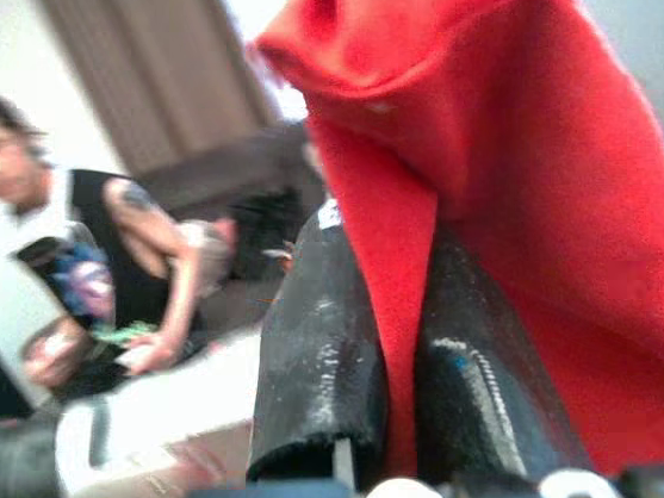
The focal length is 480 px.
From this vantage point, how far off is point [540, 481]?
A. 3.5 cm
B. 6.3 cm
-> B. 6.3 cm
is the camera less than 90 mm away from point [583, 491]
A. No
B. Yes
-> B. Yes
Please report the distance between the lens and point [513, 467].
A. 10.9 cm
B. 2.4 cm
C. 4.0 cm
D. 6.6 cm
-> D. 6.6 cm
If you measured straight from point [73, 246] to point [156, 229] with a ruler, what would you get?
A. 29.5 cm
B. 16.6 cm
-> B. 16.6 cm
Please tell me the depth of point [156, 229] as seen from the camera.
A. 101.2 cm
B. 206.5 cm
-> A. 101.2 cm
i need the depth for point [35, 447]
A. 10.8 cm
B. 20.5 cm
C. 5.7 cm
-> B. 20.5 cm
